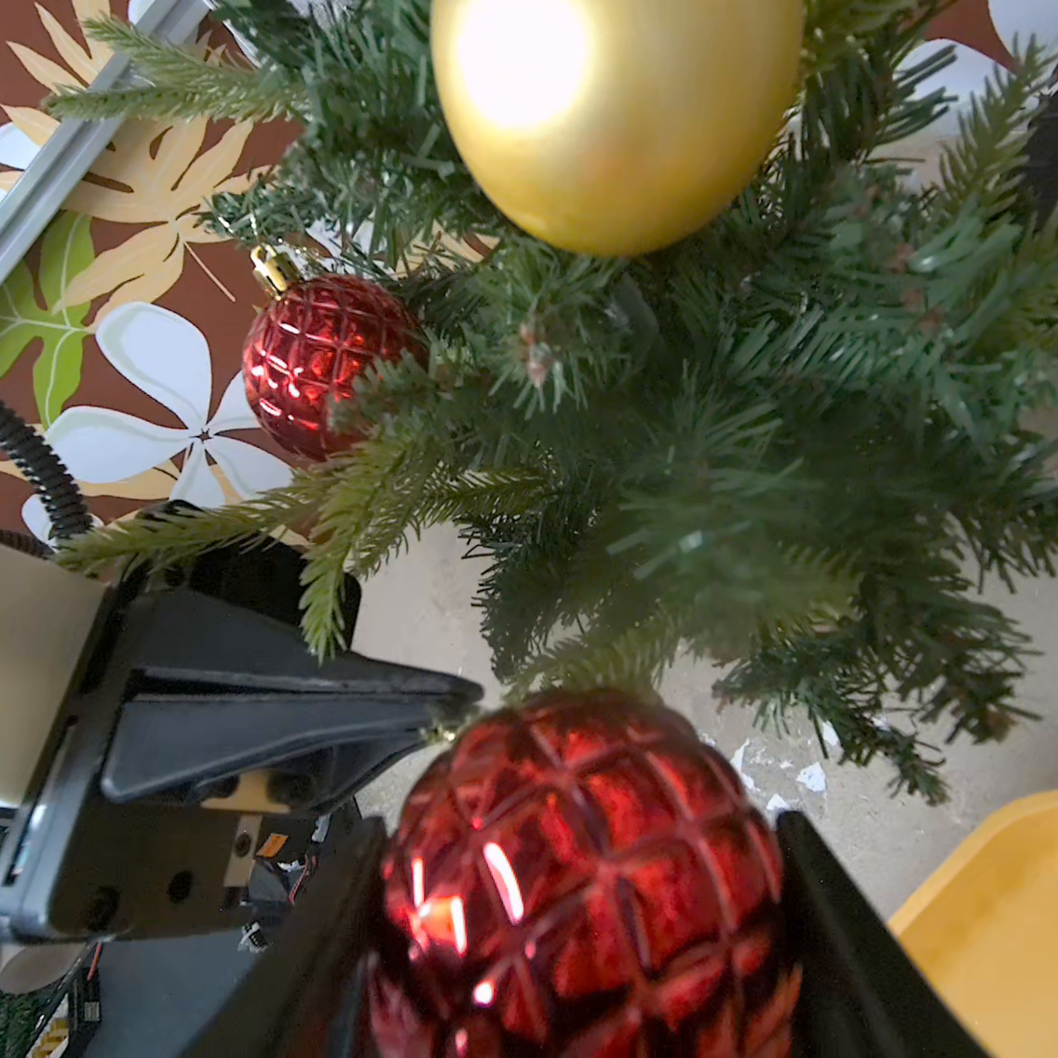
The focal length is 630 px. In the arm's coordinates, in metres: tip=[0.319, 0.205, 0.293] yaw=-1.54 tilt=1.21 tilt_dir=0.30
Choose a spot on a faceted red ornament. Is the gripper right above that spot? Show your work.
Faceted red ornament: pixel (579, 924)
Spot straight below the gripper: (576, 855)
Error right in the picture ≈ 0.018 m
Error up in the picture ≈ -0.012 m
Picture right, in the arm's axes = (cos(yaw), sin(yaw)) = (cos(-1.54), sin(-1.54)) = (0.031, -1.000)
Picture up, in the arm's axes = (-sin(yaw), cos(yaw)) = (1.000, 0.031)
Move = error right × picture right + error up × picture up = 0.018 × (0.031, -1.000) + (-0.012) × (1.000, 0.031) = (-0.011, -0.018) m
Target = tip + move = (0.319, 0.205) + (-0.011, -0.018) = (0.308, 0.187) m
Distance to move = √((-0.011)² + (-0.018)²) = 0.021 m
Lined up (within 0.02 m)? 0.021 ≥ 0.02, so no
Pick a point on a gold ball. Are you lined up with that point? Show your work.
Gold ball: pixel (617, 54)
Spot straight below the gripper: (576, 855)
Error right in the picture ≈ 0.046 m
Error up in the picture ≈ 0.076 m
Picture right, in the arm's axes = (cos(yaw), sin(yaw)) = (cos(-1.54), sin(-1.54)) = (0.031, -1.000)
Picture up, in the arm's axes = (-sin(yaw), cos(yaw)) = (1.000, 0.031)
Move = error right × picture right + error up × picture up = 0.046 × (0.031, -1.000) + 0.076 × (1.000, 0.031) = (0.077, -0.044) m
Target = tip + move = (0.319, 0.205) + (0.077, -0.044) = (0.396, 0.161) m
Distance to move = √(0.077² + (-0.044)²) = 0.089 m
Lined up (within 0.02 m)? 0.089 ≥ 0.02, so no
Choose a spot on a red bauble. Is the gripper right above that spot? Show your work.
Red bauble: pixel (337, 322)
Spot straight below the gripper: (576, 855)
Error right in the picture ≈ -0.056 m
Error up in the picture ≈ 0.122 m
Picture right, in the arm's axes = (cos(yaw), sin(yaw)) = (cos(-1.54), sin(-1.54)) = (0.031, -1.000)
Picture up, in the arm's axes = (-sin(yaw), cos(yaw)) = (1.000, 0.031)
Move = error right × picture right + error up × picture up = -0.056 × (0.031, -1.000) + 0.122 × (1.000, 0.031) = (0.120, 0.060) m
Target = tip + move = (0.319, 0.205) + (0.120, 0.060) = (0.439, 0.265) m
Distance to move = √(0.120² + 0.060²) = 0.134 m
Lined up (within 0.02 m)? 0.134 ≥ 0.02, so no
